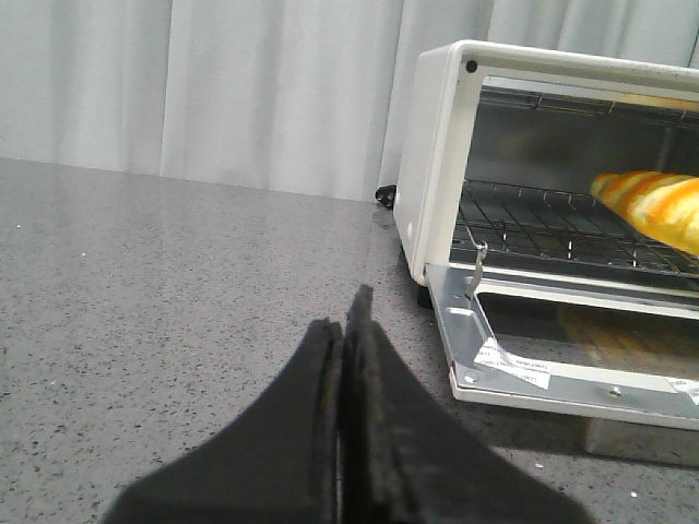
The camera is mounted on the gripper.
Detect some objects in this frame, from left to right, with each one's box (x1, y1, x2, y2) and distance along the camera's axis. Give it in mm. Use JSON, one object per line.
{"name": "white toaster oven", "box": [394, 40, 699, 430], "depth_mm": 379}
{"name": "yellow orange bread", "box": [590, 171, 699, 255], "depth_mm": 388}

